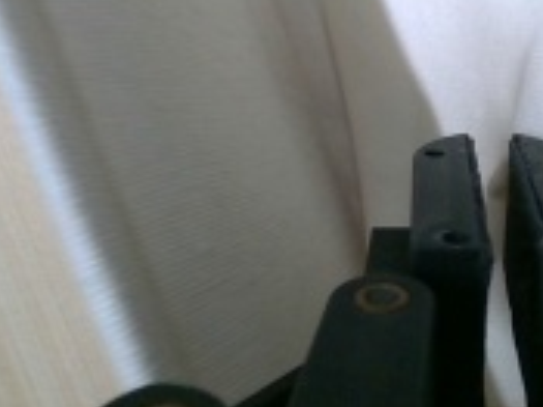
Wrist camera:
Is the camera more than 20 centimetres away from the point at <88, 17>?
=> no
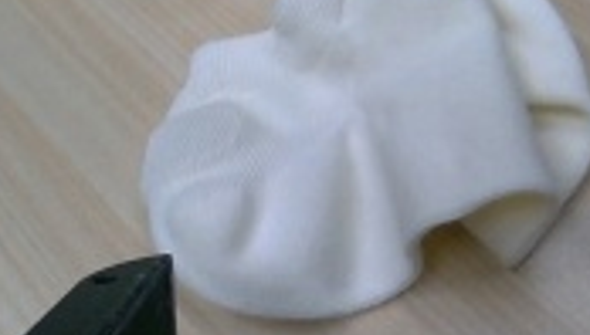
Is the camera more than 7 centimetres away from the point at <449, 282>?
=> yes
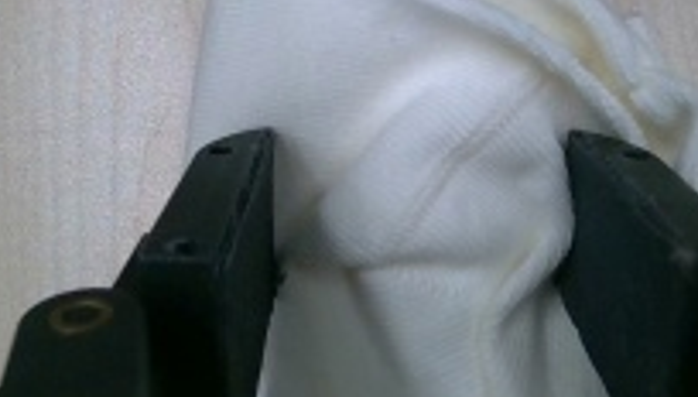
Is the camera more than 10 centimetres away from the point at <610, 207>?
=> no
